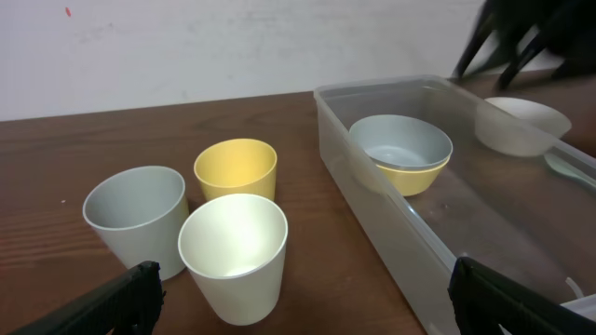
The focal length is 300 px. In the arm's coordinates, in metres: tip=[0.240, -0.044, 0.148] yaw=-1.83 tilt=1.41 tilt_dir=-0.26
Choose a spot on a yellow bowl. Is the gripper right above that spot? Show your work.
Yellow bowl: at (413, 177)
Where the gripper would land: below the picture
Gap right in the picture ≈ 0.123 m
Gap up in the picture ≈ 0.199 m
Picture right, in the arm's axes = (cos(yaw), sin(yaw)) = (cos(-1.83), sin(-1.83)) = (-0.256, -0.967)
Picture up, in the arm's axes = (-sin(yaw), cos(yaw)) = (0.967, -0.256)
Move = gap right × picture right + gap up × picture up = 0.123 × (-0.256, -0.967) + 0.199 × (0.967, -0.256) = (0.161, -0.170) m
New position = tip + move = (0.240, -0.044) + (0.161, -0.170) = (0.401, -0.214) m
Length of the move = √(0.161² + (-0.170)²) = 0.234 m
Lined up (within 0.02 m)? 0.234 ≥ 0.02, so no
